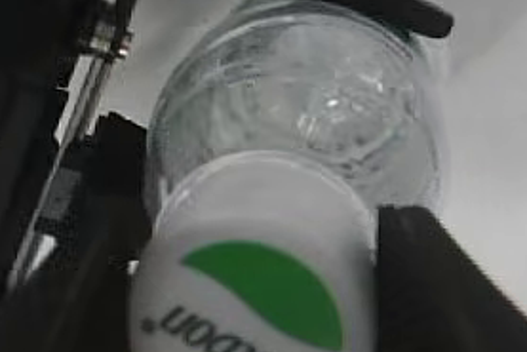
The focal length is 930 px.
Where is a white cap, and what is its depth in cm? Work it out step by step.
Pixel: (253, 280)
Opposite edges: (132, 298), (373, 298)
Span in the image = 373 - 132 = 241 px
Real span ≈ 2.9 cm
Distance from the camera = focal length · real span / span in the image = 930 · 2.9 / 241 = 11.2 cm
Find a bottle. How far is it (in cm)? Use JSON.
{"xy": [295, 122], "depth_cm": 16.5}
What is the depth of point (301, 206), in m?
0.115
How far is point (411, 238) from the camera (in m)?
0.106
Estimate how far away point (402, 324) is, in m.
0.102
